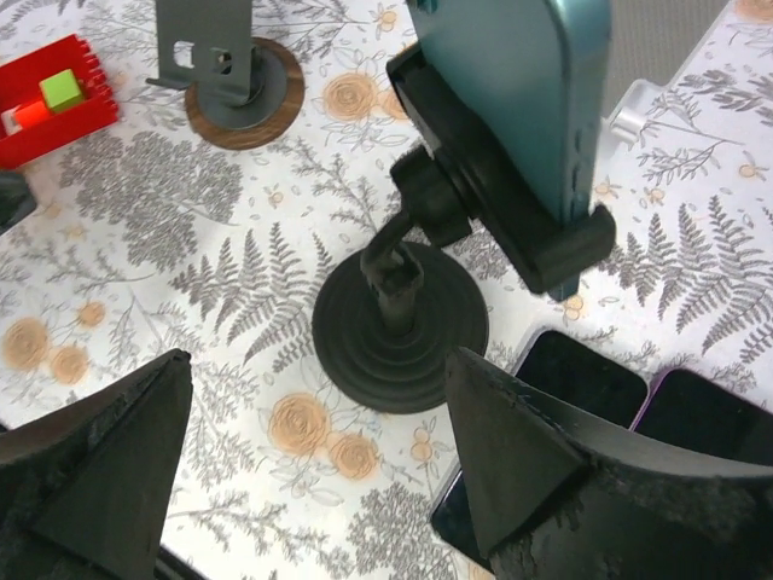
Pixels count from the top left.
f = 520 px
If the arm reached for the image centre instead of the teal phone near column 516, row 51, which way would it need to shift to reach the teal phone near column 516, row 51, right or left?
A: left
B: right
B

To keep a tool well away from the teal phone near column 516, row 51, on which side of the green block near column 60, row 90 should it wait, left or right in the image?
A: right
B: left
B

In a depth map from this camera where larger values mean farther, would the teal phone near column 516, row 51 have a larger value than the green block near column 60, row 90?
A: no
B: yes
A

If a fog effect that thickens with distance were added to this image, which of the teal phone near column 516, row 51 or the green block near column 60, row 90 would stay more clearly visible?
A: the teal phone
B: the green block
A

